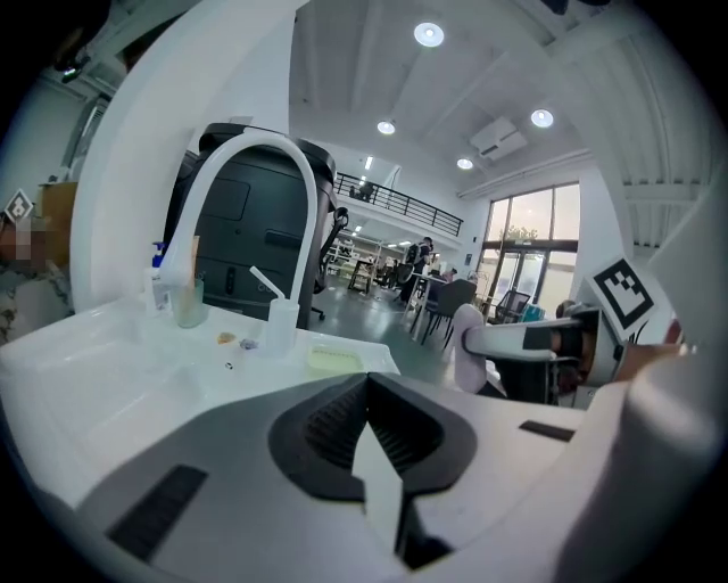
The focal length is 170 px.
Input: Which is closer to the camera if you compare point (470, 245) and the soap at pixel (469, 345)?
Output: Looking at point (470, 245) and the soap at pixel (469, 345), the camera sits closer to the soap at pixel (469, 345).
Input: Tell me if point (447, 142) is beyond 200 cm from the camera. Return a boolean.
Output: true
